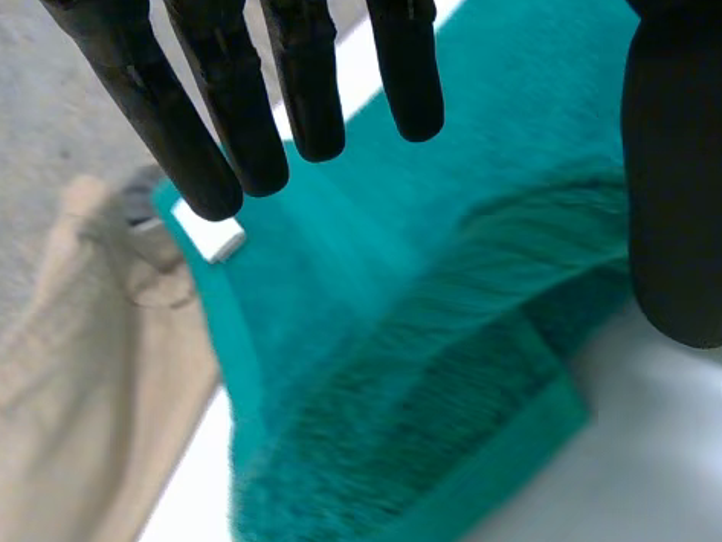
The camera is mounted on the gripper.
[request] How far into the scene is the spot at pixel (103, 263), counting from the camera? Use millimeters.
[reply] Approximately 320 millimeters
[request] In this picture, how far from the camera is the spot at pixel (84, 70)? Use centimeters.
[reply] Approximately 55.7 centimeters
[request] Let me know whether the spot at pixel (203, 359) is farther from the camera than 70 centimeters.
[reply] No
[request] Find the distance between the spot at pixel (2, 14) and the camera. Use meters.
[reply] Approximately 0.524 meters
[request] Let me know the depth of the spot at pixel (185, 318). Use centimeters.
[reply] Approximately 32.5 centimeters
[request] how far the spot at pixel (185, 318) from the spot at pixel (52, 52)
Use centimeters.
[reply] Approximately 35.3 centimeters
